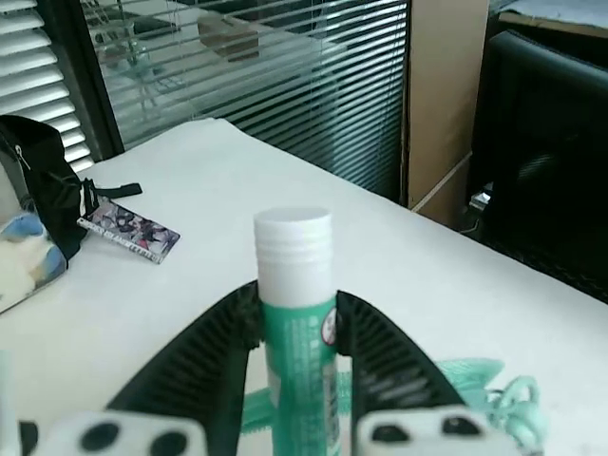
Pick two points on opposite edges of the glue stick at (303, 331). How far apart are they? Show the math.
Real span: about 2.0 cm
Opposite edges: (265, 334), (334, 330)
Apparent span = sqrt((334 - 265)^2 + (334 - 330)^2) = 69 px
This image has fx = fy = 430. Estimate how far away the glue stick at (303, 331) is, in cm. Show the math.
Distance = focal length * real span / apparent span = 430 * 2.0 / 69 = 12.5 cm
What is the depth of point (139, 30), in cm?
61.9
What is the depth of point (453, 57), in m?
1.11
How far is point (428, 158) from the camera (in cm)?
119.4
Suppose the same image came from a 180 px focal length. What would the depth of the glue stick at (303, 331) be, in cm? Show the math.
Distance = focal length * real span / apparent span = 180 * 2.0 / 69 = 5.2 cm
